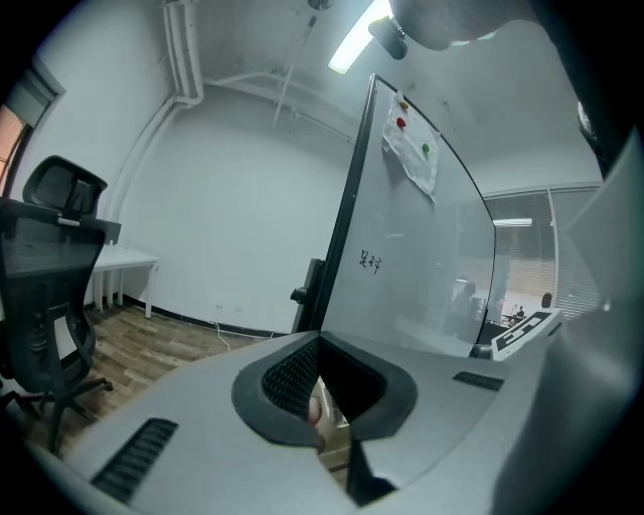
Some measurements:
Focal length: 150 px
The camera is separated from the spot at pixel (345, 269) by twenty-four centimetres.
The distance from the camera to the spot at pixel (256, 175) comes out to one hundred seventy-five centimetres.
The distance between the lens and the spot at pixel (418, 304) is thirty-two centimetres.
The range offset of the spot at pixel (306, 193) beyond the spot at pixel (405, 197) is one hundred seventy-six centimetres.
From where the picture was taken, the spot at pixel (375, 171) is about twenty-five centimetres away.
The vector from the spot at pixel (375, 171) to the spot at pixel (295, 374) has a length of thirty-one centimetres.
Seen from the camera, the spot at pixel (295, 374) lies at a depth of seven centimetres.
